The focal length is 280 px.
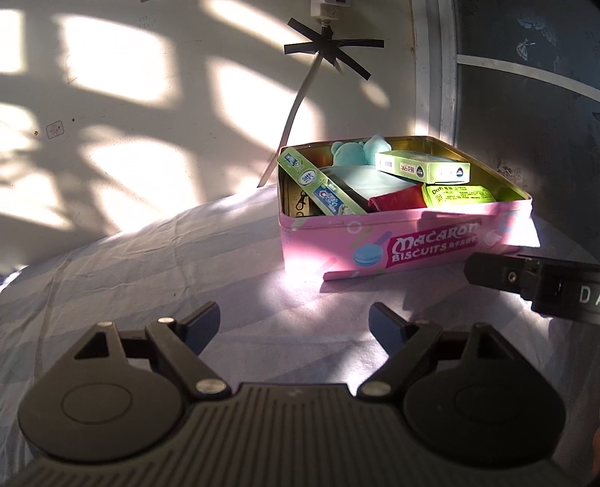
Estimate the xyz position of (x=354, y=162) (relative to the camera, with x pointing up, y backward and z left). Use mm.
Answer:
(124, -416, -96)

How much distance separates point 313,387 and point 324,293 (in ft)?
0.61

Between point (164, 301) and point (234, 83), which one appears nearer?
point (164, 301)

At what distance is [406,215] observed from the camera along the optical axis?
221 millimetres

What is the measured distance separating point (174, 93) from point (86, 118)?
14.5 cm

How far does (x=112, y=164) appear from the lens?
0.36 m

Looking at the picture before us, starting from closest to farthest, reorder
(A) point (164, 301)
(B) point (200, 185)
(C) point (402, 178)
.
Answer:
(A) point (164, 301)
(C) point (402, 178)
(B) point (200, 185)

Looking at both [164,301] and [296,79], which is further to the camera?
[296,79]

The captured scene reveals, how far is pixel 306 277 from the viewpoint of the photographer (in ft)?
0.84

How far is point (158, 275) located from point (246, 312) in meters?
0.13

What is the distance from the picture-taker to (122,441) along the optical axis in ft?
0.12

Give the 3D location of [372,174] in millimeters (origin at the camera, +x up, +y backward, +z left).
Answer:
(93, -362, -108)

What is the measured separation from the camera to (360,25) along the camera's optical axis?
0.40 m

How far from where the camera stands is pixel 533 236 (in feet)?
0.87

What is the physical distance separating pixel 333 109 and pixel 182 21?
311 mm

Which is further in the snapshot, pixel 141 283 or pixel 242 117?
pixel 242 117

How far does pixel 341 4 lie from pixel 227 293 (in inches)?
17.94

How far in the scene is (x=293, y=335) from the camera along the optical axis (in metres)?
0.21

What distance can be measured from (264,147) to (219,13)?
0.25m

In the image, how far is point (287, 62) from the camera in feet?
1.30

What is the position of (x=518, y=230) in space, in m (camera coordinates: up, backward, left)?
(0.014, -0.236, -0.248)

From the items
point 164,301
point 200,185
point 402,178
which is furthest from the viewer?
point 200,185

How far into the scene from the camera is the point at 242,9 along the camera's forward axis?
31.9 cm
